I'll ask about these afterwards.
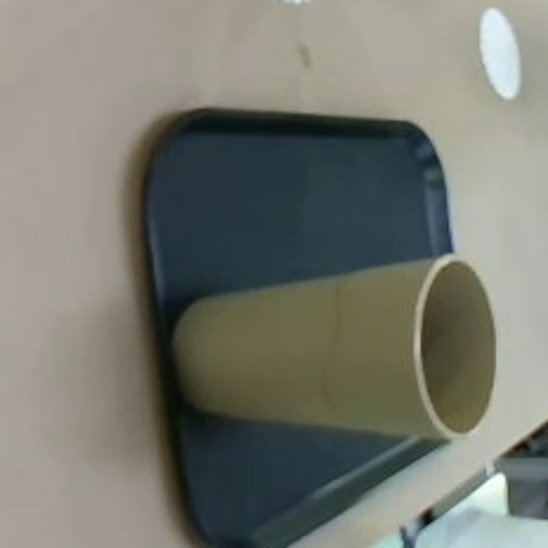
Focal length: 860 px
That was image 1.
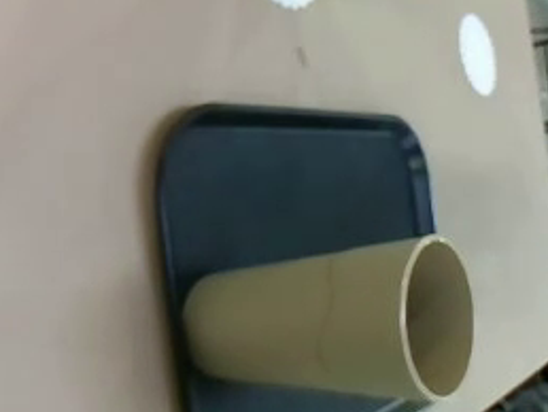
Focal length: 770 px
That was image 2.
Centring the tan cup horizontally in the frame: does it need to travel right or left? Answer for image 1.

left

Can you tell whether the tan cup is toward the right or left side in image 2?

right

